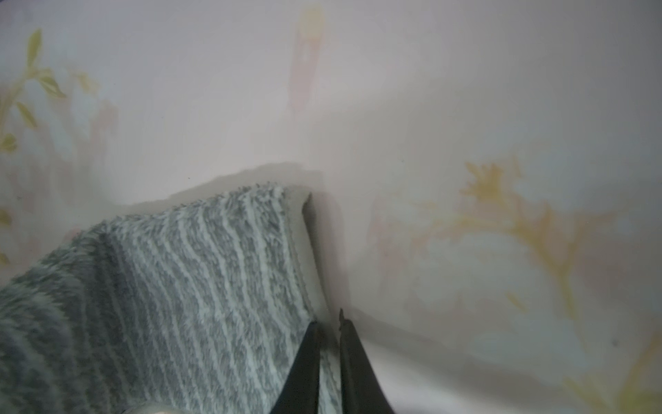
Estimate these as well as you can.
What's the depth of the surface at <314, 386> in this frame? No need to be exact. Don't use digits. sixty-four millimetres
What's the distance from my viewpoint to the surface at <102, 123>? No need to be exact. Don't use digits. one hundred forty millimetres
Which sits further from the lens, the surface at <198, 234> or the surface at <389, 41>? the surface at <198, 234>
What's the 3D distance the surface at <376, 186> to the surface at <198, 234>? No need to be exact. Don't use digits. eighty millimetres
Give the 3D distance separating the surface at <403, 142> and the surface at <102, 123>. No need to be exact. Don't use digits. one hundred seventy-five millimetres
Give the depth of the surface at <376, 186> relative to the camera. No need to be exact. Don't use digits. eighty-seven millimetres
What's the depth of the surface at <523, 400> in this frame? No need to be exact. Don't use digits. eighty-two millimetres
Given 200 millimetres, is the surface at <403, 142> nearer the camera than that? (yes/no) yes
